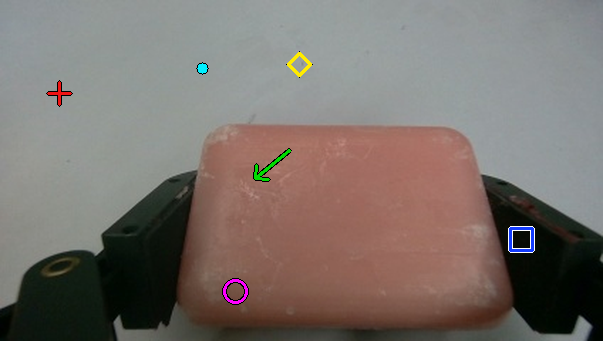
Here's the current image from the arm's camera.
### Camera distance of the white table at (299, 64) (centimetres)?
13.6

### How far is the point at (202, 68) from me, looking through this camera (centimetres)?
13.4

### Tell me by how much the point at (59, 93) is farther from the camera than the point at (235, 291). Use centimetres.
6.3

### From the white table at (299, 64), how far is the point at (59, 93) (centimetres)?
10.2

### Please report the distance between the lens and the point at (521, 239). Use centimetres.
7.0

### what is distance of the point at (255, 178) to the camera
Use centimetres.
7.6

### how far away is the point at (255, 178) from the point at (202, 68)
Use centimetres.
8.1

